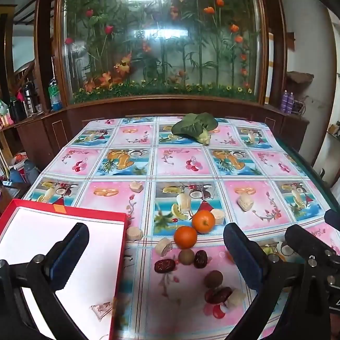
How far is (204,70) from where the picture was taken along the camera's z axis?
3.844ft

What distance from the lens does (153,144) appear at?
475 millimetres

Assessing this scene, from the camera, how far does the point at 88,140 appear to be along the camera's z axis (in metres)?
0.49

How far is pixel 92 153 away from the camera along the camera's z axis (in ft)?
1.40

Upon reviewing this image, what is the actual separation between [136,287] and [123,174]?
0.25 metres

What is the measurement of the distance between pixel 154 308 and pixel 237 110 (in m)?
1.47

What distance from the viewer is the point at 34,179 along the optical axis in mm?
1185

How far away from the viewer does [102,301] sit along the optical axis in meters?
0.14

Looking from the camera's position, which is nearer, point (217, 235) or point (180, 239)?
point (180, 239)

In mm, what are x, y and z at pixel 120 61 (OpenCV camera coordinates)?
(-375, -885, 1046)

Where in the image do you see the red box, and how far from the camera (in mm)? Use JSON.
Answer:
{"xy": [66, 210], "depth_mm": 225}

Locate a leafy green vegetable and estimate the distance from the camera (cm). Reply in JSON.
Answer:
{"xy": [194, 127], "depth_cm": 46.7}

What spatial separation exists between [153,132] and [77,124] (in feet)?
3.64

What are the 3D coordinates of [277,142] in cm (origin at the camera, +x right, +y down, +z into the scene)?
(43.9, -11.7, 54.2)

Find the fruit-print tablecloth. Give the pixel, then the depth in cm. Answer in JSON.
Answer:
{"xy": [176, 159], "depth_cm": 40.7}

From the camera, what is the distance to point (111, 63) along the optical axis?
1051 mm

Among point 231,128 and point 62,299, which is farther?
point 231,128

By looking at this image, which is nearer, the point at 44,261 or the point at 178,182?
the point at 44,261

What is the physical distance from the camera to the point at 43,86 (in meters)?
0.99

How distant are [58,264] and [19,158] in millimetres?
1960
